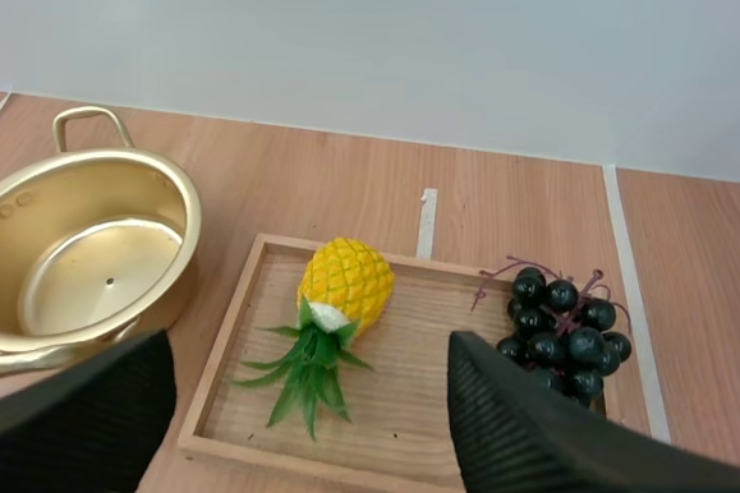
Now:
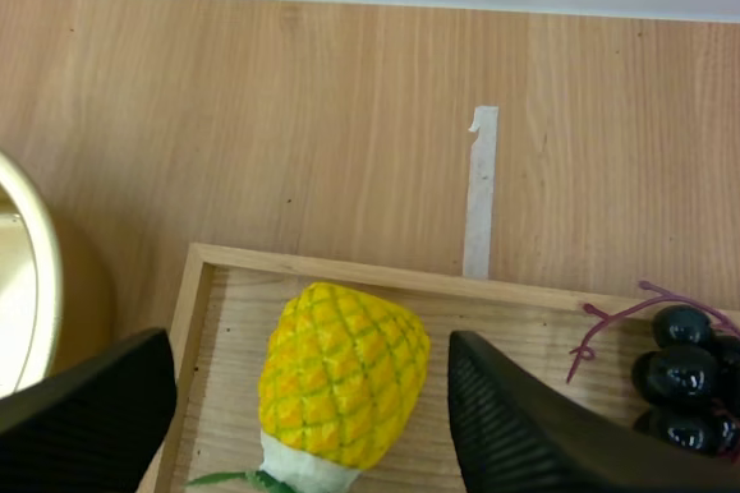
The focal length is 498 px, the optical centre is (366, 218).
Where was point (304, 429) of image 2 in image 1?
[327, 292]
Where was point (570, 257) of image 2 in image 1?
[477, 264]
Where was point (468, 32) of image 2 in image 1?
[422, 154]
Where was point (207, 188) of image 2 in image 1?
[263, 217]
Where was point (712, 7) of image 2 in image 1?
[551, 150]
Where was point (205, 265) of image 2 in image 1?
[265, 244]
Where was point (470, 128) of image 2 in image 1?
[422, 198]
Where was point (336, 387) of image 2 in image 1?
[346, 272]
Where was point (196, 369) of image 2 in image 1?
[249, 305]
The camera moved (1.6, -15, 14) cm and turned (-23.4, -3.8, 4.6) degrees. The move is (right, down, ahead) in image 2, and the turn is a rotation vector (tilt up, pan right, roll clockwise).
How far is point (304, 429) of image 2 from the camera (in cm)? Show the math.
Match in image 1: (327, 292)
Lens distortion: small
Without the rotation = (327, 292) rotated by (23.4, 3.8, -4.6) degrees = (358, 87)
Shift in y = 87 - 429 = -342 px
Pixels from centre = 87 - 218 = -131 px
Depth = (focal length * move down - pixels from centre * move ahead) / shift = (498 * (-15) - (-131) * 14) / (-342) = (-7470 - (-1834)) / (-342) = -5636 / (-342) = 16.5 cm
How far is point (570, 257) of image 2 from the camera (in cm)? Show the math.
Match in image 1: (477, 264)
Lens distortion: small
Without the rotation = (477, 264) rotated by (23.4, 3.8, -4.6) degrees = (514, 43)
Shift in y = 43 - 257 = -214 px
Pixels from centre = 43 - 218 = -175 px
Depth = (focal length * move down - pixels from centre * move ahead) / shift = (498 * (-15) - (-175) * 14) / (-214) = (-7470 - (-2450)) / (-214) = -5020 / (-214) = 23.5 cm
